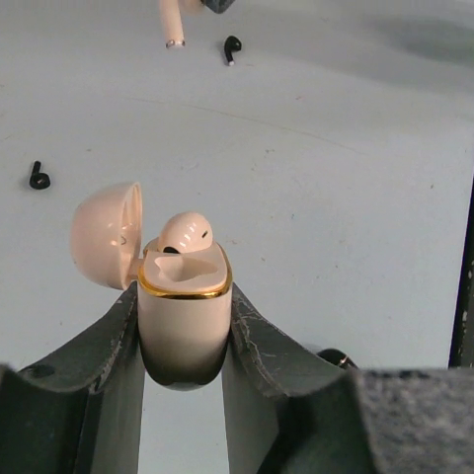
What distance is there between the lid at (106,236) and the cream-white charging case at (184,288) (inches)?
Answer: 0.8 inches
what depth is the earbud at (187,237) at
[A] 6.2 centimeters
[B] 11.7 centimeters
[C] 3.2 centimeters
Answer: [B] 11.7 centimeters
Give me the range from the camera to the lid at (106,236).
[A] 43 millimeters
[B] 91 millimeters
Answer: [B] 91 millimeters
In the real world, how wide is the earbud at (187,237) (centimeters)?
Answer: 1.4 centimeters
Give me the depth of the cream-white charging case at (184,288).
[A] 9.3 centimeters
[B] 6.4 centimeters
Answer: [A] 9.3 centimeters
